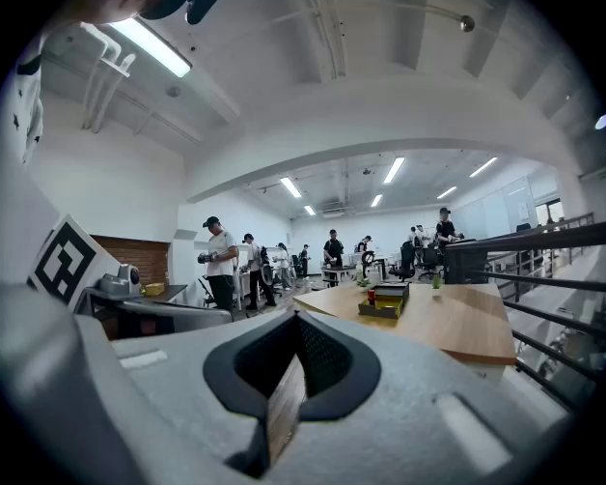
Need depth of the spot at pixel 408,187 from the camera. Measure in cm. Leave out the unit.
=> 521.5
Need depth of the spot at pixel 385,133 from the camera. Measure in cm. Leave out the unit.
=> 123.7
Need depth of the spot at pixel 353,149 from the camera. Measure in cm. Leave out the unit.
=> 140.5
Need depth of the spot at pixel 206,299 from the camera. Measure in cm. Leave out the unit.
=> 215.9
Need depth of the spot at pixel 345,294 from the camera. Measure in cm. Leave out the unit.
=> 104.4
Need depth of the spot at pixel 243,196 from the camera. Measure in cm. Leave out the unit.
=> 405.7
